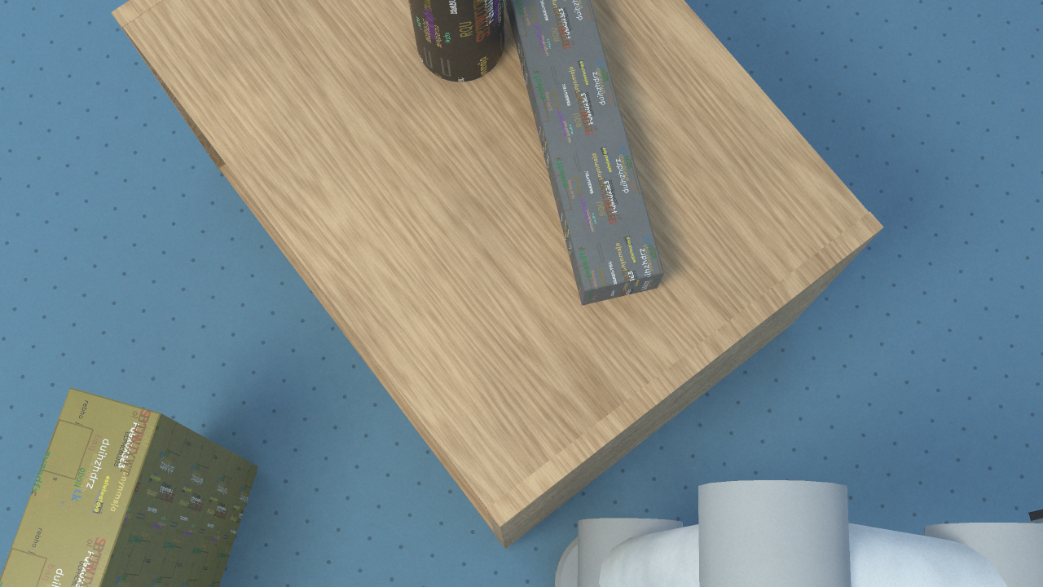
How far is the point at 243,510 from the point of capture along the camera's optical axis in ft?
3.217

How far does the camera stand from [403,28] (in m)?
0.785

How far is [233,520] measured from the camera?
95.8 centimetres

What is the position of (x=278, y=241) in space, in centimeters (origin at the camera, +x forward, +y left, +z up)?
(102.2, 19.3, 4.1)

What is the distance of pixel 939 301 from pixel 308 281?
500mm

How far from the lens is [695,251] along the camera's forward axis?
0.752 meters

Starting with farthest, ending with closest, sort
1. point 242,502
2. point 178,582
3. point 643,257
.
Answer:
1. point 242,502
2. point 178,582
3. point 643,257

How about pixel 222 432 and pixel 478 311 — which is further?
pixel 222 432

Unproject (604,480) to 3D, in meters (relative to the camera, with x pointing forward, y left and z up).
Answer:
(0.990, -0.063, -0.143)

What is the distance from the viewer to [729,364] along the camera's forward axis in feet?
2.926

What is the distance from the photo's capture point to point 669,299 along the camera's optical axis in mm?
745

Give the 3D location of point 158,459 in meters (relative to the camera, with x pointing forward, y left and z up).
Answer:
(0.740, 0.208, -0.095)

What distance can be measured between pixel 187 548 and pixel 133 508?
14.2 centimetres

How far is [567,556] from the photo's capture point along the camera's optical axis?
942 mm

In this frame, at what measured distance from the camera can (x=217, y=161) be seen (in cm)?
102.4

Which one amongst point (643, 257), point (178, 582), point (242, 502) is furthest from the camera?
point (242, 502)

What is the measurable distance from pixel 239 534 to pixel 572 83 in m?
0.457

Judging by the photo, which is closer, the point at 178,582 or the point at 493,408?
the point at 493,408

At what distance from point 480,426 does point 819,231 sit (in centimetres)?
22.8

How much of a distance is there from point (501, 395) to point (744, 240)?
16.9 centimetres

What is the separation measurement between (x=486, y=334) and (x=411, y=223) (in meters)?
0.080

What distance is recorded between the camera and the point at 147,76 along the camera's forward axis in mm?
1068

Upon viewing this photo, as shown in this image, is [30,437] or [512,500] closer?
[512,500]
